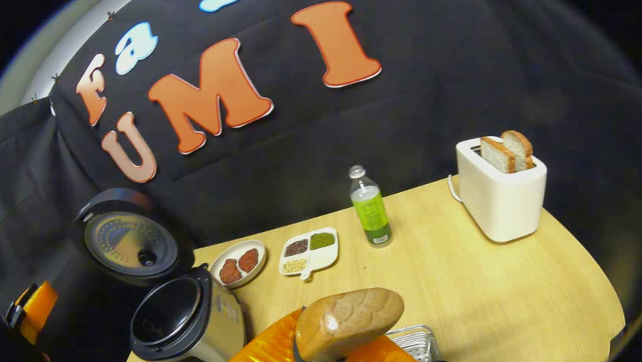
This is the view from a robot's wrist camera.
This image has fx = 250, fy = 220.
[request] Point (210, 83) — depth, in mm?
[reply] Roughly 621 mm.
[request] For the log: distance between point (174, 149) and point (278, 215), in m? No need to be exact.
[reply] Around 0.47 m, point to point.
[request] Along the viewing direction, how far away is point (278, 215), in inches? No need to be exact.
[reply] Maybe 32 in.
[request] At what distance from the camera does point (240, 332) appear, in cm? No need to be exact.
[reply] That's 33 cm.
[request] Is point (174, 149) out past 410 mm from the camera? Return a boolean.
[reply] true
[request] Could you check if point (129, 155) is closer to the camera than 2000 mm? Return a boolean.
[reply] true
